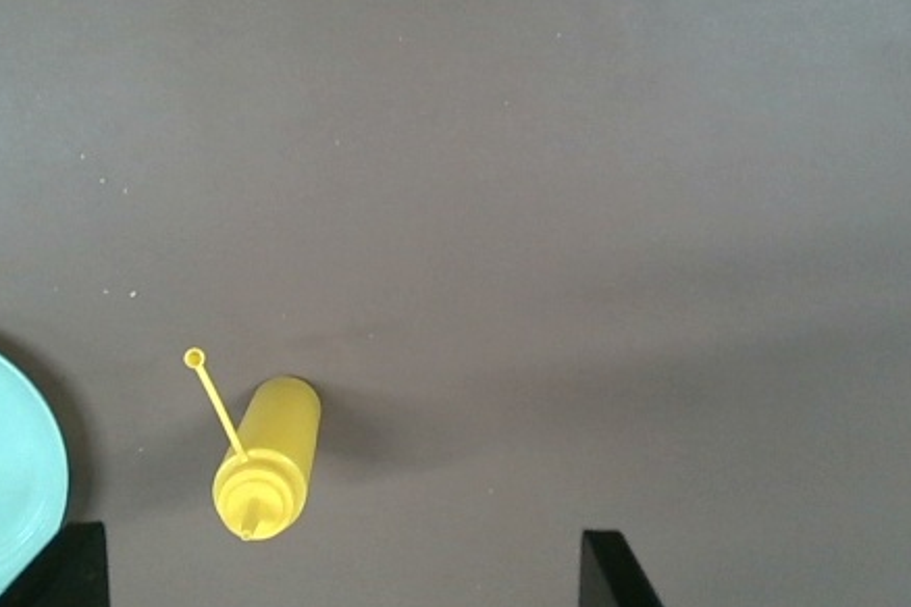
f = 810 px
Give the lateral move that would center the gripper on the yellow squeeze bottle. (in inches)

Left 2.3 inches.

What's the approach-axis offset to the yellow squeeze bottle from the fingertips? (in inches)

About 9.1 inches.

